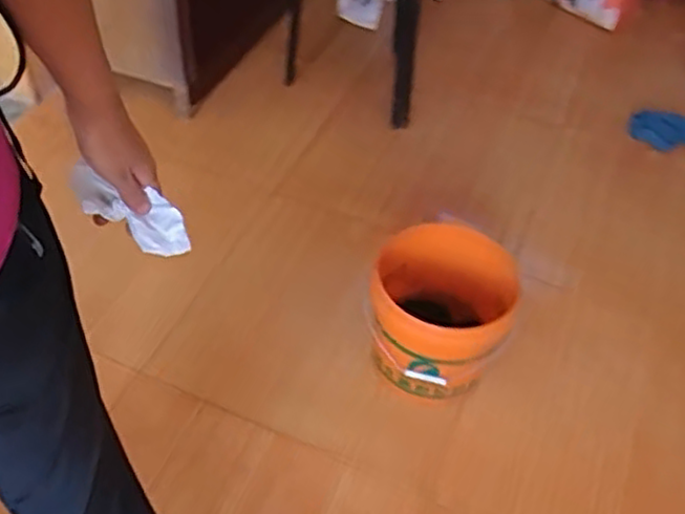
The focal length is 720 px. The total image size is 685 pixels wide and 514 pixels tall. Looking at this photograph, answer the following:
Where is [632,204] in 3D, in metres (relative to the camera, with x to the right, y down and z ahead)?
(0.673, -0.125, 1.760)

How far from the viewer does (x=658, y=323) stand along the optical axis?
5.064ft

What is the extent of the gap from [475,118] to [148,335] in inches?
43.32

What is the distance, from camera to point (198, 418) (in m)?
1.347

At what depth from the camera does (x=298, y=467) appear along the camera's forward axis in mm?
1288

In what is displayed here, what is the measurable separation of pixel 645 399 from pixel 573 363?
0.141 metres

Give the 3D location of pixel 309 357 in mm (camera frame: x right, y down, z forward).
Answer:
(-71, 212, 1532)

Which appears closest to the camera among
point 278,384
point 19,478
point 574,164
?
point 19,478

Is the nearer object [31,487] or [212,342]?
[31,487]

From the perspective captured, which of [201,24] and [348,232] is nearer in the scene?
[348,232]

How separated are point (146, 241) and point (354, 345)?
0.907 m

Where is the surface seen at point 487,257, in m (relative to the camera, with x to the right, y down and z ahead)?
(0.262, 0.001, 1.350)

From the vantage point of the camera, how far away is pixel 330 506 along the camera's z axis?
4.033ft

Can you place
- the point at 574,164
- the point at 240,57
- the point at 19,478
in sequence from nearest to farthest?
1. the point at 19,478
2. the point at 574,164
3. the point at 240,57

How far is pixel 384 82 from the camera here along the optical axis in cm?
200.9

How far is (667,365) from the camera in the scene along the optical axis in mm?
1477

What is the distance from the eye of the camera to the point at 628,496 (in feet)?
4.241

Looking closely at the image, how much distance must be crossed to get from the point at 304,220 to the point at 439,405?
54.7 centimetres

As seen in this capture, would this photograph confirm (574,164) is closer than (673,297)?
No

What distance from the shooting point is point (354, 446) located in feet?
4.568

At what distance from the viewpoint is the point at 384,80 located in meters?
2.012

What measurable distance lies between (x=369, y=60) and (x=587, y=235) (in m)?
0.770

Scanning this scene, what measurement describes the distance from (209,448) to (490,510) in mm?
507
